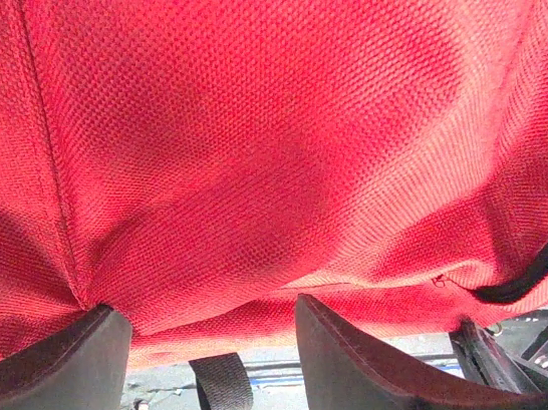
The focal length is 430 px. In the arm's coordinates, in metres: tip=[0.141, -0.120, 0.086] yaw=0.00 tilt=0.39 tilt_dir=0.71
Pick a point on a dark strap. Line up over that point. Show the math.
Dark strap: pixel (224, 390)
Going straight down, the gripper lands at: (215, 299)
Gap right in the picture: about 0.012 m
Gap up in the picture: about -0.088 m
Picture right, in the arm's axes = (cos(yaw), sin(yaw)) = (cos(0.00), sin(0.00)) = (1.000, 0.000)
Picture up, in the arm's axes = (-sin(yaw), cos(yaw)) = (0.000, 1.000)
Move = gap right * picture right + gap up * picture up = 0.012 * (1.000, 0.000) + (-0.088) * (0.000, 1.000) = (0.012, -0.088) m
New position = tip + move = (0.141, -0.120) + (0.012, -0.088) = (0.153, -0.208) m
Distance to move = sqrt(0.012^2 + (-0.088)^2) = 0.089 m
Lined up before the move (within 0.02 m)? 0.089 >= 0.02, so no
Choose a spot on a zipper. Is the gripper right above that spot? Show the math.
Zipper: pixel (505, 293)
Going straight down, the gripper lands at: (215, 299)
Gap right in the picture: about 0.112 m
Gap up in the picture: about -0.009 m
Picture right, in the arm's axes = (cos(yaw), sin(yaw)) = (cos(0.00), sin(0.00)) = (1.000, 0.000)
Picture up, in the arm's axes = (-sin(yaw), cos(yaw)) = (0.000, 1.000)
Move = gap right * picture right + gap up * picture up = 0.112 * (1.000, 0.000) + (-0.009) * (0.000, 1.000) = (0.112, -0.009) m
New position = tip + move = (0.141, -0.120) + (0.112, -0.009) = (0.253, -0.129) m
Distance to move = sqrt(0.112^2 + (-0.009)^2) = 0.112 m
Lined up (within 0.02 m)? 0.112 >= 0.02, so no
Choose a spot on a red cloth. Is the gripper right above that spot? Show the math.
Red cloth: pixel (183, 160)
Going straight down, the gripper lands at: (215, 299)
Gap right in the picture: about -0.010 m
Gap up in the picture: about 0.054 m
Picture right, in the arm's axes = (cos(yaw), sin(yaw)) = (cos(0.00), sin(0.00)) = (1.000, 0.000)
Picture up, in the arm's axes = (-sin(yaw), cos(yaw)) = (0.000, 1.000)
Move = gap right * picture right + gap up * picture up = -0.010 * (1.000, 0.000) + 0.054 * (0.000, 1.000) = (-0.010, 0.054) m
New position = tip + move = (0.141, -0.120) + (-0.010, 0.054) = (0.131, -0.066) m
Distance to move = sqrt((-0.010)^2 + 0.054^2) = 0.055 m
Lined up (within 0.02 m)? 0.055 >= 0.02, so no
